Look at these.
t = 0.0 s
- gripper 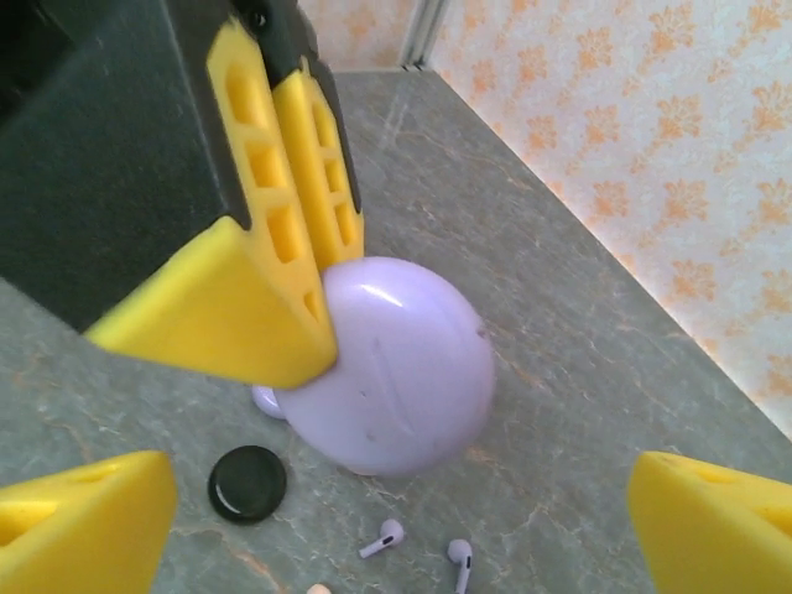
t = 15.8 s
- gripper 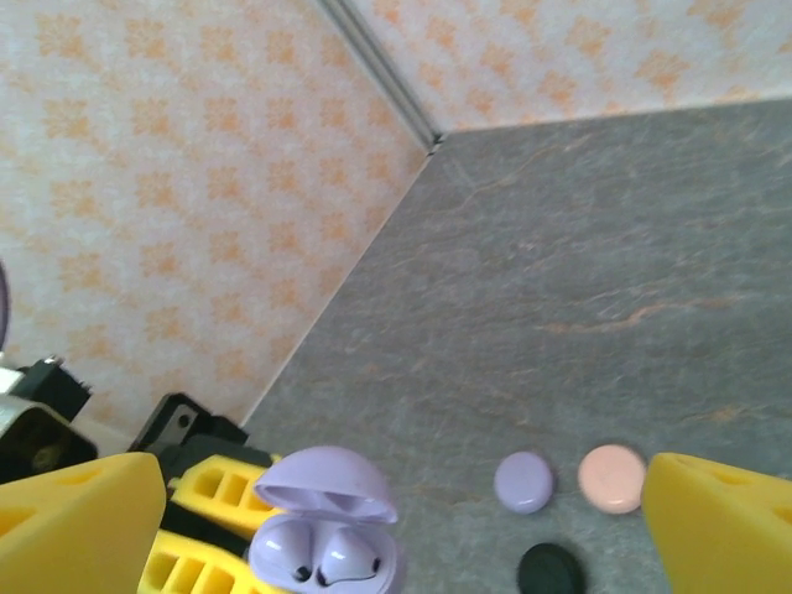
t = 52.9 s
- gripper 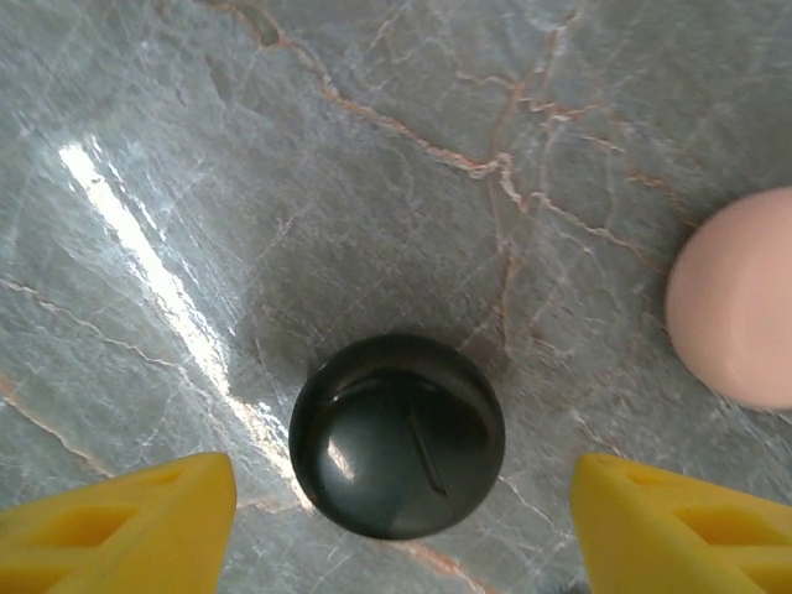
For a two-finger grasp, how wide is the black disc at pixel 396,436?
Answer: approximately 4.8 centimeters
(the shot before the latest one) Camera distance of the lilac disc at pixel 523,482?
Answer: approximately 39.2 centimeters
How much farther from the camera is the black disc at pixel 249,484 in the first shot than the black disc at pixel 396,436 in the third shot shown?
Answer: 20.2 centimeters
